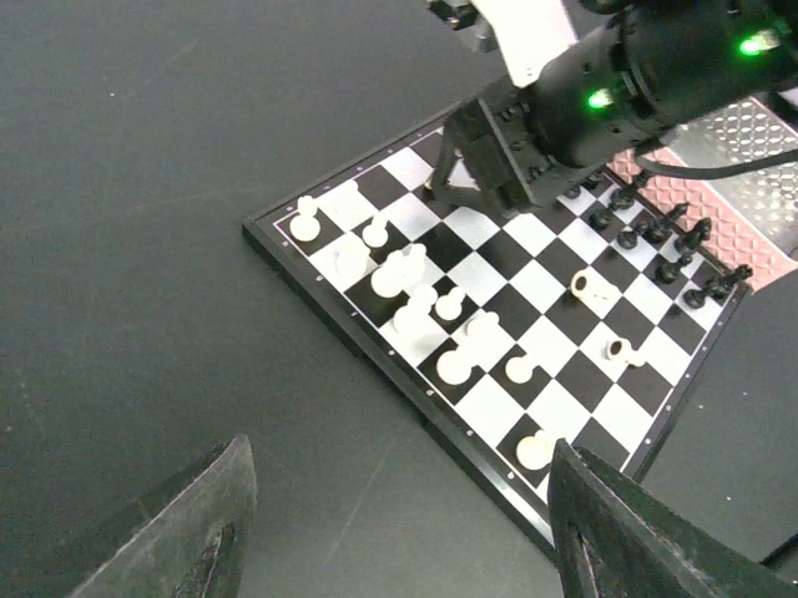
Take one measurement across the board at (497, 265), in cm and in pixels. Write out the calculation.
Real span ≈ 27.4 cm
Opposite edges: (384, 147), (663, 439)
Span in the image = √((663 − 384)² + (439 − 147)²) = 404 px
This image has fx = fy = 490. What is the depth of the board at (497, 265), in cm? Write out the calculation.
Distance = focal length × real span / span in the image = 490 × 27.4 / 404 = 33.2 cm
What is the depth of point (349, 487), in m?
0.259
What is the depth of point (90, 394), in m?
0.250
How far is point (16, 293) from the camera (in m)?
0.265
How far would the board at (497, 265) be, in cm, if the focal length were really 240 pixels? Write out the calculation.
Distance = focal length × real span / span in the image = 240 × 27.4 / 404 = 16.3 cm
